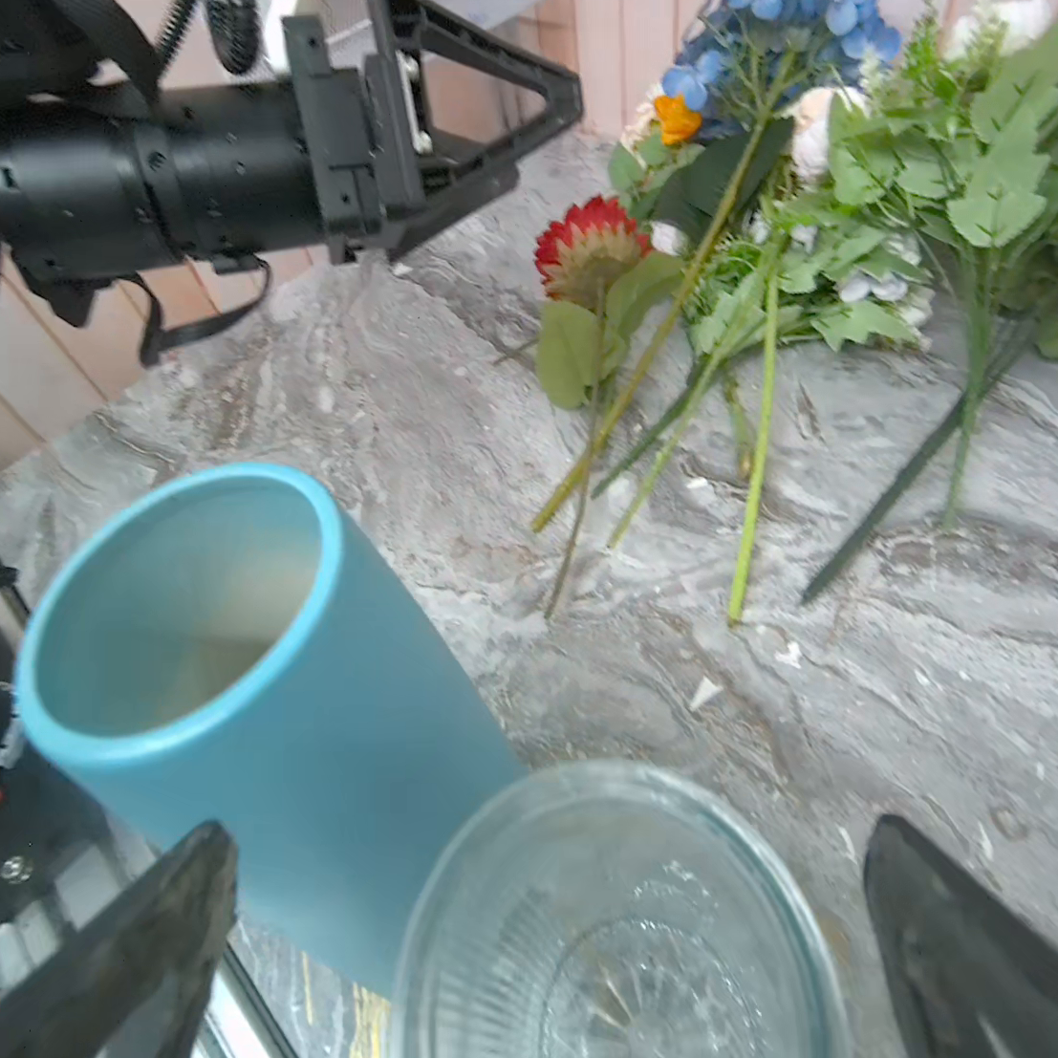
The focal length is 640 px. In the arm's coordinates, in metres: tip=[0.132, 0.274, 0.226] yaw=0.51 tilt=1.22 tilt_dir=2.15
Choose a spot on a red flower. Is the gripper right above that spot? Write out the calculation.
Red flower: pixel (593, 247)
Going straight down, the gripper lands at: (639, 1019)
Offset right in the image ~ 0.018 m (measured in the arm's xy plane; from this camera angle, the point appears left of the landing spot)
Offset up in the image ~ 0.423 m
Image right, in the arm's axes = (cos(yaw), sin(yaw)) = (cos(0.51), sin(0.51)) = (0.873, 0.488)
Image up, in the arm's axes = (-sin(yaw), cos(yaw)) = (-0.488, 0.873)
Move = offset right * image right + offset up * image up = 0.018 * (0.873, 0.488) + 0.423 * (-0.488, 0.873) = (-0.191, 0.378) m
Goal = tip + move = (0.132, 0.274) + (-0.191, 0.378) = (-0.059, 0.652) m
Distance to move = sqrt((-0.191)**2 + 0.378**2) = 0.424 m
Lined up (within 0.02 m)? 0.424 >= 0.02, so no
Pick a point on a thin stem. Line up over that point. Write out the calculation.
Thin stem: pixel (771, 326)
Going straight down, the gripper lands at: (639, 1019)
Offset right in the image ~ 0.128 m
Offset up in the image ~ 0.334 m
Image right, in the arm's axes = (cos(yaw), sin(yaw)) = (cos(0.51), sin(0.51)) = (0.873, 0.488)
Image up, in the arm's axes = (-sin(yaw), cos(yaw)) = (-0.488, 0.873)
Move = offset right * image right + offset up * image up = 0.128 * (0.873, 0.488) + 0.334 * (-0.488, 0.873) = (-0.051, 0.354) m
Goal = tip + move = (0.132, 0.274) + (-0.051, 0.354) = (0.081, 0.628) m
Distance to move = sqrt((-0.051)**2 + 0.354**2) = 0.358 m
Lined up before the move (within 0.02 m)? 0.358 >= 0.02, so no
